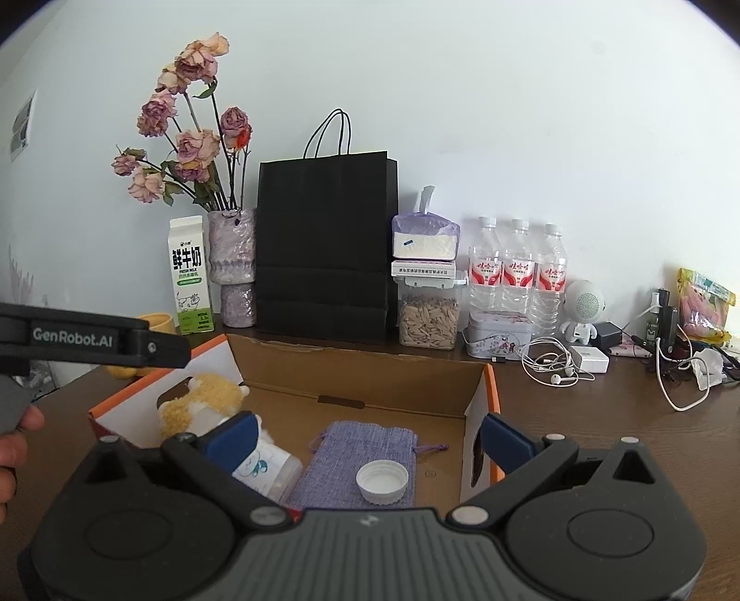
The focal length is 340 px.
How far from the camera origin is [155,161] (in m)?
0.720

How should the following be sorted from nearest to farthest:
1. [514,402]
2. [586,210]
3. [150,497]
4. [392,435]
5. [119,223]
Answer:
[150,497]
[392,435]
[514,402]
[586,210]
[119,223]

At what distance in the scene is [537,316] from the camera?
582 millimetres

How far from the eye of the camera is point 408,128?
0.577 metres

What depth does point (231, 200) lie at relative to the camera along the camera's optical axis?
58.3 cm

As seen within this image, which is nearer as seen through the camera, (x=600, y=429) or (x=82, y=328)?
(x=82, y=328)

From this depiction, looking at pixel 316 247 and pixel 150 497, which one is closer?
pixel 150 497

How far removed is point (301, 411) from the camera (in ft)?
1.281

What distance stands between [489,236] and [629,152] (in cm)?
37.4

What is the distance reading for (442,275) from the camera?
503 mm

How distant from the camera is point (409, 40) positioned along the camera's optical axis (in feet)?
1.664

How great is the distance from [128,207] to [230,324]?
57.2 cm

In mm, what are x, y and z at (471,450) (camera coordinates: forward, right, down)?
(288, 91, 105)

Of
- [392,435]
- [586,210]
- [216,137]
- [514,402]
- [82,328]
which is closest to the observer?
[82,328]

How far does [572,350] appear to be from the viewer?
1.675 feet

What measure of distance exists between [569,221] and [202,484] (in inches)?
27.30

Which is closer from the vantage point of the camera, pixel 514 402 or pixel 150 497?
pixel 150 497

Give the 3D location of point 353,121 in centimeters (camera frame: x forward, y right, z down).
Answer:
(59.4, -3.4, -42.3)

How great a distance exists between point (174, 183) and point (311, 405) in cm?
53.1

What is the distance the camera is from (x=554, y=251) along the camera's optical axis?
55.3 centimetres

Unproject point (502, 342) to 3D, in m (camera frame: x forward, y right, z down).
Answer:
(0.529, 0.212, 0.015)

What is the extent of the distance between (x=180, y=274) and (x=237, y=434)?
23.79 inches

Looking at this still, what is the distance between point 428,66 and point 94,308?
128.4 centimetres
